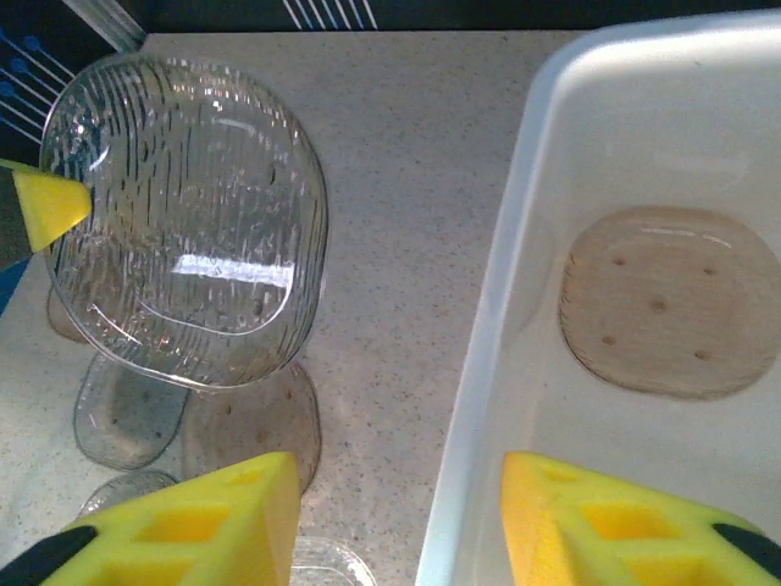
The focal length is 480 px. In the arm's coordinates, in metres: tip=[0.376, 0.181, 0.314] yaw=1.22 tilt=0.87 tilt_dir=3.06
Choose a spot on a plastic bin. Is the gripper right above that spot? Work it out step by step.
Plastic bin: pixel (488, 366)
Going straight down, the gripper lands at: (488, 480)
Gap right in the image ≈ 0.004 m
Gap up in the image ≈ 0.049 m
Image right, in the arm's axes = (cos(yaw), sin(yaw)) = (cos(1.22), sin(1.22)) = (0.344, 0.939)
Image up, in the arm's axes = (-sin(yaw), cos(yaw)) = (-0.939, 0.344)
Move = gap right × image right + gap up × image up = 0.004 × (0.344, 0.939) + 0.049 × (-0.939, 0.344) = (-0.045, 0.021) m
Goal = tip + move = (0.376, 0.181) + (-0.045, 0.021) = (0.331, 0.202) m
Length of the move = √((-0.045)² + 0.021²) = 0.050 m
Lined up (within 0.02 m)? 0.050 ≥ 0.02, so no
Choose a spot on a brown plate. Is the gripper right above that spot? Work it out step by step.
Brown plate: pixel (669, 303)
Going straight down, the gripper lands at: (488, 480)
Gap right in the image ≈ 0.124 m
Gap up in the image ≈ 0.124 m
Image right, in the arm's axes = (cos(yaw), sin(yaw)) = (cos(1.22), sin(1.22)) = (0.344, 0.939)
Image up, in the arm's axes = (-sin(yaw), cos(yaw)) = (-0.939, 0.344)
Move = gap right × image right + gap up × image up = 0.124 × (0.344, 0.939) + 0.124 × (-0.939, 0.344) = (-0.074, 0.159) m
Goal = tip + move = (0.376, 0.181) + (-0.074, 0.159) = (0.302, 0.340) m
Length of the move = √((-0.074)² + 0.159²) = 0.175 m
Lined up (within 0.02 m)? 0.175 ≥ 0.02, so no
